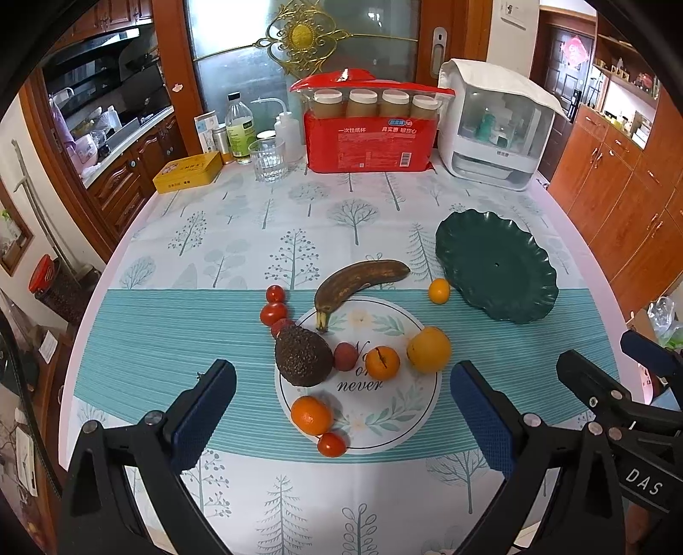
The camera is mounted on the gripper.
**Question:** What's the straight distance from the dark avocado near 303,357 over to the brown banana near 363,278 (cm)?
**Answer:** That's roughly 14.0 cm.

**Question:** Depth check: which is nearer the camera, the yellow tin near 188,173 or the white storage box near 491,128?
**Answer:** The white storage box is nearer the lens.

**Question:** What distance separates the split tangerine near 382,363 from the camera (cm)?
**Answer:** 27.2 cm from the camera.

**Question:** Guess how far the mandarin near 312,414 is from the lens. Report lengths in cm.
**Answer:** It's roughly 23.6 cm from the lens.

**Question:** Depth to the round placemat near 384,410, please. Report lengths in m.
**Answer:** Depth: 0.274 m.

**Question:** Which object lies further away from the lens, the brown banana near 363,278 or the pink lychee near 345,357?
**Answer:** The brown banana is further.

